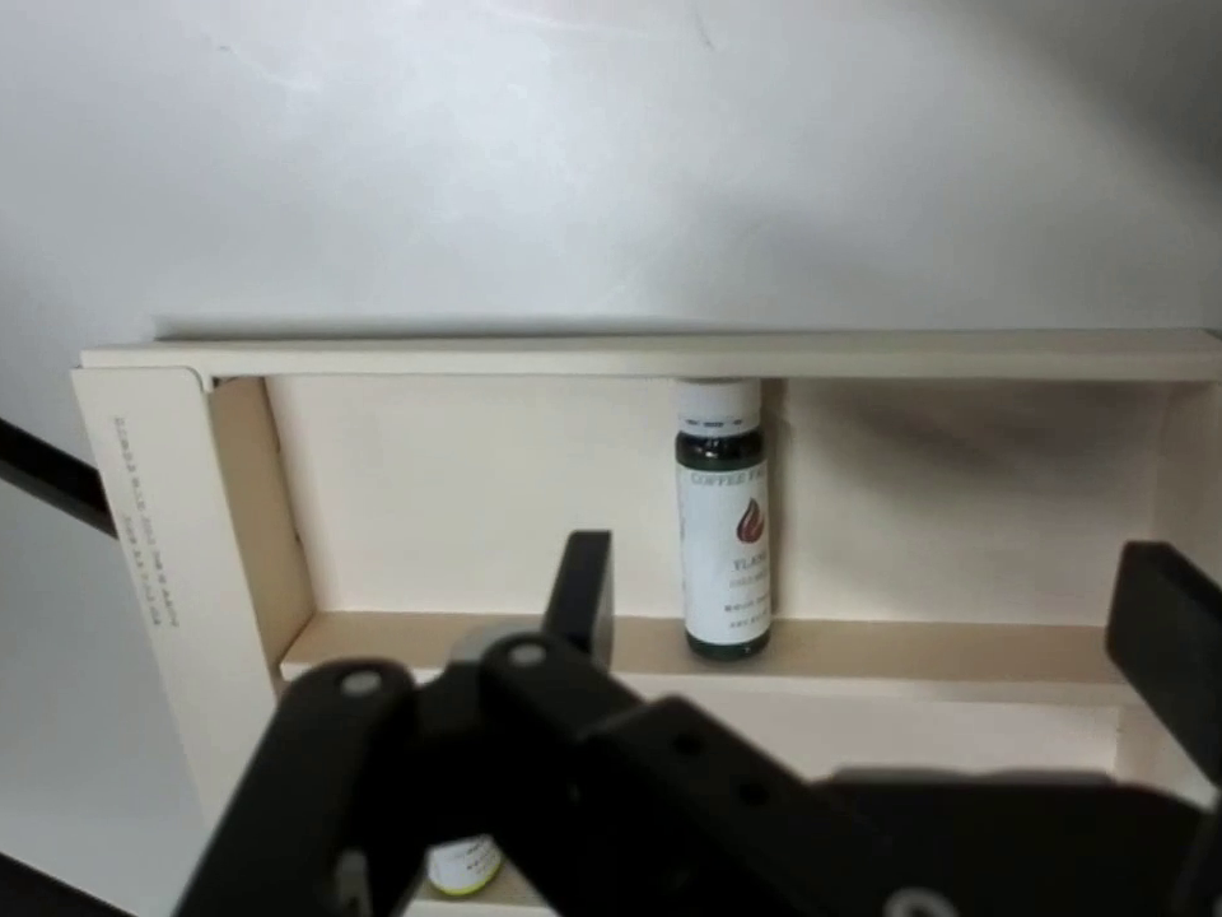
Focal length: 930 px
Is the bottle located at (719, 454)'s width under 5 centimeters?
Yes.
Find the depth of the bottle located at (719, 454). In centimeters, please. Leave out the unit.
23.3
